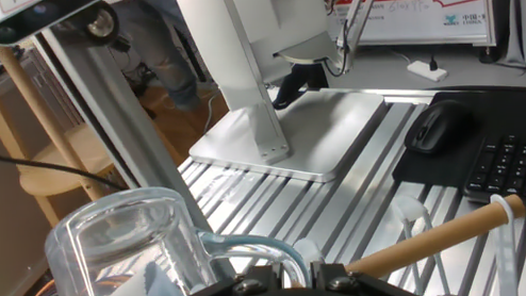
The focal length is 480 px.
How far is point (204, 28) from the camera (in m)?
0.604
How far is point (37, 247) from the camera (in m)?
1.887
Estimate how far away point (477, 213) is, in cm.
29.0
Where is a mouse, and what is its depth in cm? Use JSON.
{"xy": [444, 121], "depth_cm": 62.9}
